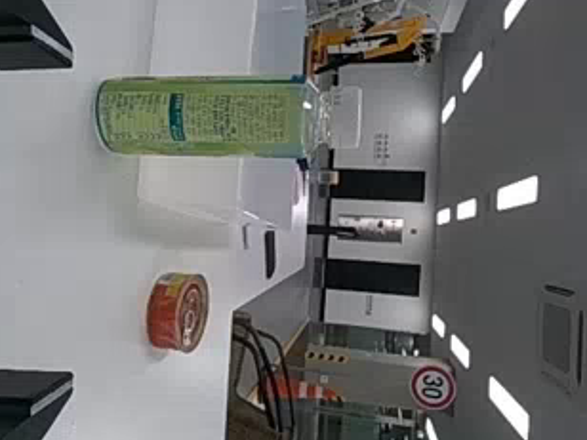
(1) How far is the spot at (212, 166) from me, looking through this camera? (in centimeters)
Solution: approximately 31.9cm
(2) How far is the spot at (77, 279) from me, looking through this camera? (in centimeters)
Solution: approximately 26.0cm
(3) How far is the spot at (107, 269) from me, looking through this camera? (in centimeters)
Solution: approximately 29.3cm
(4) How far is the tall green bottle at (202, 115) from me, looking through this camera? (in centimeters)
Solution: approximately 25.3cm
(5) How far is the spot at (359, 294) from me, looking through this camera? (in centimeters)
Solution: approximately 672.1cm
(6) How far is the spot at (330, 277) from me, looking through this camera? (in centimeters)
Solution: approximately 659.1cm
